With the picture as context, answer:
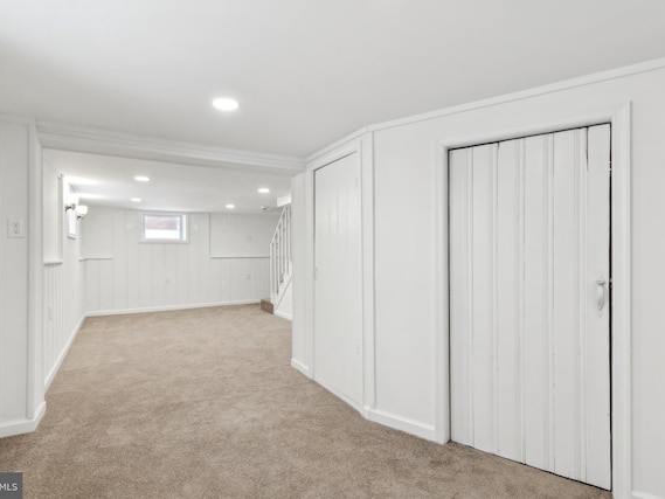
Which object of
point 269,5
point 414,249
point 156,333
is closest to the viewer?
point 269,5

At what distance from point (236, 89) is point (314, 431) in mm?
2246

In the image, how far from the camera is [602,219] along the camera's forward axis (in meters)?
1.99

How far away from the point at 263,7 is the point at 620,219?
6.33 feet

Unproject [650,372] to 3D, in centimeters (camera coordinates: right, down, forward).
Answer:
(153, 59, 183)

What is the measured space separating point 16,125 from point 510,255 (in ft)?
11.0

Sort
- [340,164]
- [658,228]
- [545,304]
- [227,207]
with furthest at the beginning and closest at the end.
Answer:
[227,207] > [340,164] > [545,304] > [658,228]

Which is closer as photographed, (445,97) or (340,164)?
(445,97)

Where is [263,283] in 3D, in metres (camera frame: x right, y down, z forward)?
(-1.68, 0.82, 8.73)

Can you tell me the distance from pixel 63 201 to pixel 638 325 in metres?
5.13

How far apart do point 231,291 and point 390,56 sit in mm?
7314

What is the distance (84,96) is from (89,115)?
35 centimetres

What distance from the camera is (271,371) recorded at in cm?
375

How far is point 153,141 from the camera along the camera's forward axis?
2.86 m

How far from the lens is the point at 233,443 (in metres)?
2.32

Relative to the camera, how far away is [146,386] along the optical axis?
329cm

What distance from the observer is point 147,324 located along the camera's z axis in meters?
6.04

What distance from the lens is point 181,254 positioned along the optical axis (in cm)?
770

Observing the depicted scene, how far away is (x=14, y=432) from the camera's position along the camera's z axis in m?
2.34

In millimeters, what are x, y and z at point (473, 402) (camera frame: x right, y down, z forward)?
(899, 979, 2369)

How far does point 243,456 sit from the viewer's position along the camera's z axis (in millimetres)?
2176

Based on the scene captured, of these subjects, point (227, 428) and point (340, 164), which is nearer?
point (227, 428)

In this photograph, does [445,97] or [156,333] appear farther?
[156,333]
